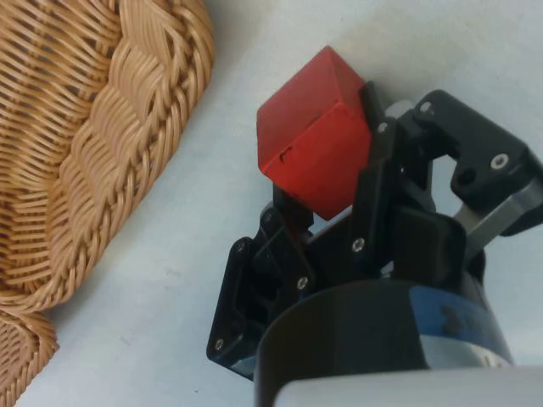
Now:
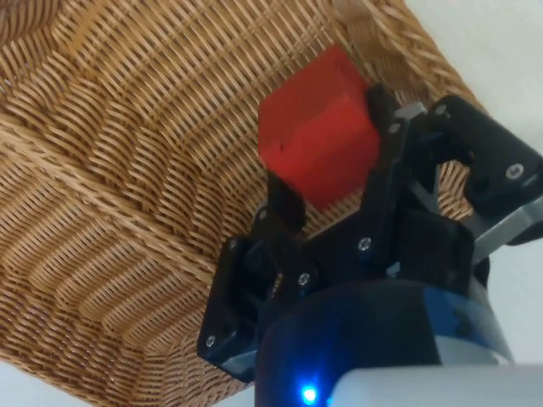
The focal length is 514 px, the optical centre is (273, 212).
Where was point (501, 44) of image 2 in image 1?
out of view
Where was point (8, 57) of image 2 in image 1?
out of view
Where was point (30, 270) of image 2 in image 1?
out of view
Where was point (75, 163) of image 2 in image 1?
out of view
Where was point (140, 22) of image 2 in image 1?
out of view
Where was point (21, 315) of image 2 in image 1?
out of view
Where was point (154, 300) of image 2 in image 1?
out of view
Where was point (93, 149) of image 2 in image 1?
out of view
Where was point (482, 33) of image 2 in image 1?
out of view
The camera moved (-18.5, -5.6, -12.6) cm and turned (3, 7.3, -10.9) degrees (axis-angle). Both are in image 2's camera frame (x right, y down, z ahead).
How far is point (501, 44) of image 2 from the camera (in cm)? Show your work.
Same point in image 1: out of view, so can't triangulate
Depth by eye ≈ 28.9 cm
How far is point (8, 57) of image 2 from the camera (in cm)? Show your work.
Same point in image 1: out of view, so can't triangulate
Depth by eye ≈ 27.3 cm
